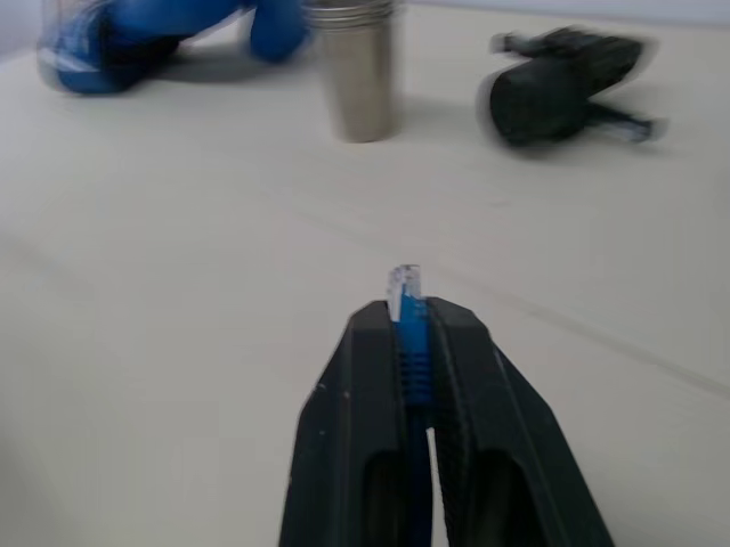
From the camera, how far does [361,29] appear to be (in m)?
0.273

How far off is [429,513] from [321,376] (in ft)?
0.095

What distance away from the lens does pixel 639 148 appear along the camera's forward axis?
28.2 centimetres

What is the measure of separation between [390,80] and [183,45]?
0.373 metres

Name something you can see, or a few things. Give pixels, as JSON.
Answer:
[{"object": "blue Ethernet cable", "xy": [404, 282]}]

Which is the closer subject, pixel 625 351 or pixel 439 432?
pixel 439 432

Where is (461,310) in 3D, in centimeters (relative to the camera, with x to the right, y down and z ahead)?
(1.9, 0.7, 8.5)

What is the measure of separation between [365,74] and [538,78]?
0.108 meters

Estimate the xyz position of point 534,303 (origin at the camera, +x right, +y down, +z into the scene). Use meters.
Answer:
(0.082, 0.015, 0.208)

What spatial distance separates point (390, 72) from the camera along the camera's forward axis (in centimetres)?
30.5

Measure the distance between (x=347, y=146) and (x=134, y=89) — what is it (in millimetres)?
288

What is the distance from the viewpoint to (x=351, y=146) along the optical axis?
333 millimetres

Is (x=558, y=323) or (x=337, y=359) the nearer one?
(x=337, y=359)

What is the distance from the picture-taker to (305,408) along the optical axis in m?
0.069

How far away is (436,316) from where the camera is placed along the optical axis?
82 mm

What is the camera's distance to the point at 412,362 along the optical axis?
8.0 cm

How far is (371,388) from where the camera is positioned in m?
0.064

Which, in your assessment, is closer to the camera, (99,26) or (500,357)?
(500,357)
